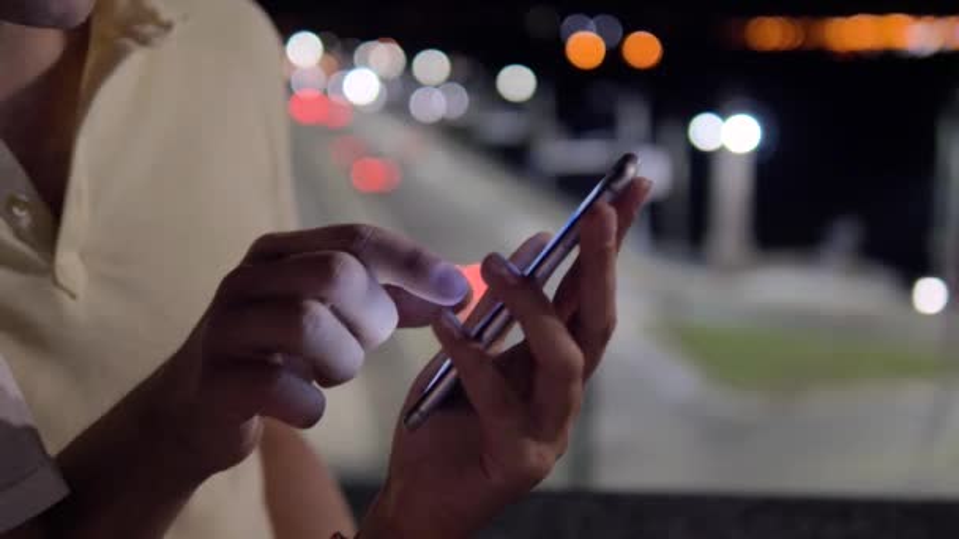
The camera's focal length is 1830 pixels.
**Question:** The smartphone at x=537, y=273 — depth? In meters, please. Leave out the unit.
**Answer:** 0.739

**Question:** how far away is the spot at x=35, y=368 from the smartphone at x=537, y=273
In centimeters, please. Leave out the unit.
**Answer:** 22.6

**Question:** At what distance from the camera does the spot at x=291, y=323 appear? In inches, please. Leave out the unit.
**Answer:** 28.5

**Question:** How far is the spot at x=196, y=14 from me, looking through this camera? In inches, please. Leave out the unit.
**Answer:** 34.1

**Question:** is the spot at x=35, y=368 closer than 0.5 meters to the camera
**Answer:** no

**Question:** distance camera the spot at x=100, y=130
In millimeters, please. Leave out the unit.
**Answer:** 818

